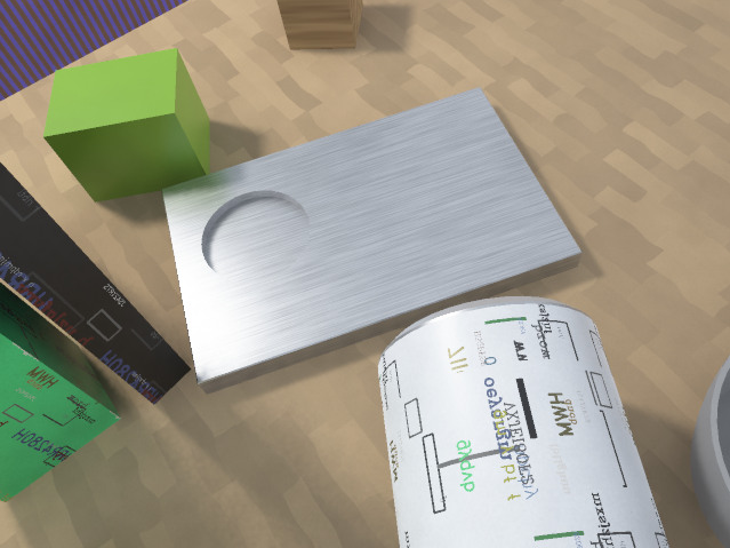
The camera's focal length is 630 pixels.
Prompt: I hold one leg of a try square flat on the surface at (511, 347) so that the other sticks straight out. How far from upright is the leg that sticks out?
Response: 4°

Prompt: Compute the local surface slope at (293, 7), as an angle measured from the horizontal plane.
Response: 90°

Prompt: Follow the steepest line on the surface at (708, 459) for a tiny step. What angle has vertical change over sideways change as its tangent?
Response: 85°

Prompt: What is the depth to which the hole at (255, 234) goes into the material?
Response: 0.5 cm

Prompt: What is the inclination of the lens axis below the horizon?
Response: 59°

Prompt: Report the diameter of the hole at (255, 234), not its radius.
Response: 5.0 cm

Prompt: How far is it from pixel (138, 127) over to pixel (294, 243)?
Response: 8.7 cm

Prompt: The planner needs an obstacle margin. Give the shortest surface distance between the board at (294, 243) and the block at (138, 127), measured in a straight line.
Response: 0.6 cm

